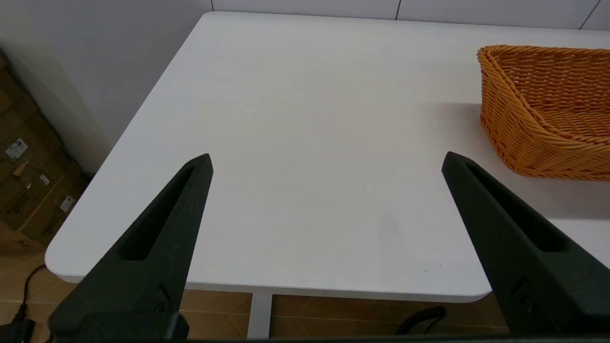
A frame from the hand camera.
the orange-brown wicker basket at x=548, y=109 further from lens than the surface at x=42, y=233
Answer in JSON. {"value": false}
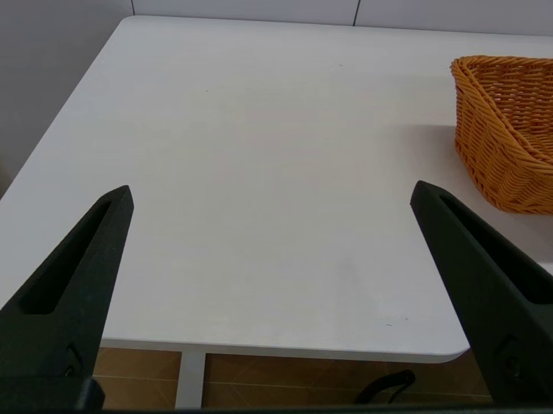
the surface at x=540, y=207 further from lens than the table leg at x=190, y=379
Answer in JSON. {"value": false}
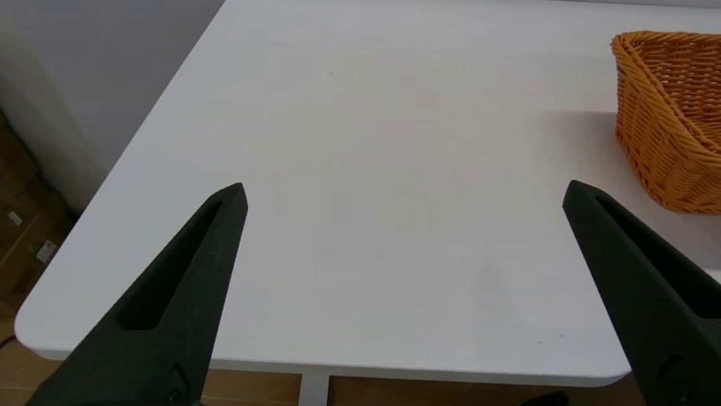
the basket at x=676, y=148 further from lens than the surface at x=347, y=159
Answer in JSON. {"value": false}
